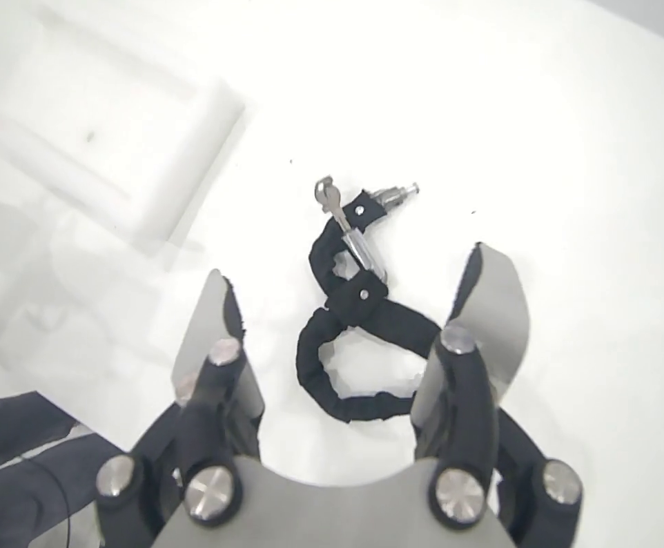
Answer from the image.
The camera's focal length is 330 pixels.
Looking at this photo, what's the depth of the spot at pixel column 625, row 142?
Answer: I'd estimate 27.0 cm.
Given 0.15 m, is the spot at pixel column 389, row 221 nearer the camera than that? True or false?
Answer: false
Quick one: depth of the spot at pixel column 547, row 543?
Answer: I'd say 6.0 cm.
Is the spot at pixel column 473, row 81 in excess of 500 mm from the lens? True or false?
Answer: false
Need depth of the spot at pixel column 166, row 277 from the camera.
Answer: Around 33.2 cm.
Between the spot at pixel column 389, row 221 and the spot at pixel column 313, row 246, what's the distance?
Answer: That's roughly 7.3 cm.
